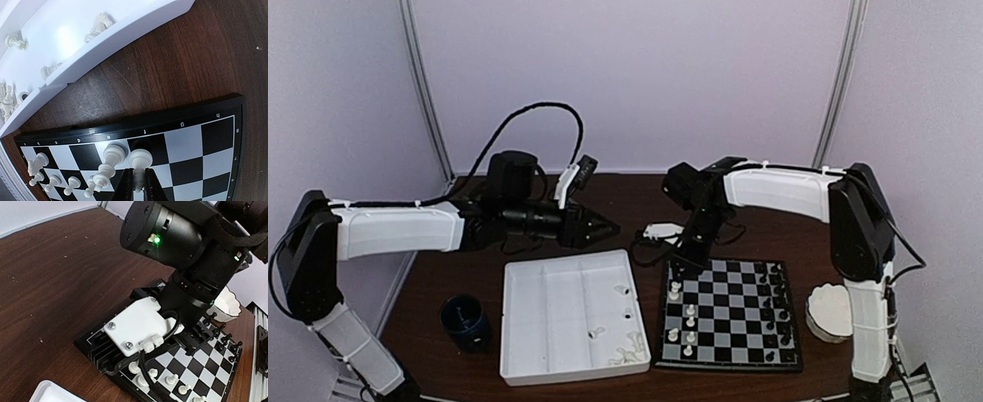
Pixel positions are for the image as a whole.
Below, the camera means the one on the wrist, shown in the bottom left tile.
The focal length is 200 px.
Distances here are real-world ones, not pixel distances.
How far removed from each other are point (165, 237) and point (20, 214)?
490 mm

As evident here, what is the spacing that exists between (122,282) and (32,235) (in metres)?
0.270

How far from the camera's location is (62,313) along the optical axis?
1.127ft

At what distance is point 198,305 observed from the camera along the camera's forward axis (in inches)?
7.74

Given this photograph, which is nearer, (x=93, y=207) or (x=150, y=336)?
(x=150, y=336)

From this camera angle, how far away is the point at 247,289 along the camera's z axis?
65.4cm

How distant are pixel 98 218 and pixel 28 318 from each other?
17.27 inches

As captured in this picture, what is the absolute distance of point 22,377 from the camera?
244mm

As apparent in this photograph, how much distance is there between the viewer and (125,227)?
6.57 inches

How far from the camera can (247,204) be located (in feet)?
0.458

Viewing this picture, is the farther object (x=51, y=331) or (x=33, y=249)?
(x=33, y=249)

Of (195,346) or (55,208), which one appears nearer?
(195,346)

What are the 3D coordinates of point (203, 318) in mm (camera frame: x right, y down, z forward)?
(168, 39, 459)

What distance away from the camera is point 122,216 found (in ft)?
2.448

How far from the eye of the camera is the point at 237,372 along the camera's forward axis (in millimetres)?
401

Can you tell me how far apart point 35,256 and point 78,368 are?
0.273 metres

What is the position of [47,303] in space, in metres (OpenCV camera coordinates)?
(-0.161, 0.002, 0.344)

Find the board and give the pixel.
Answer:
(90, 342)
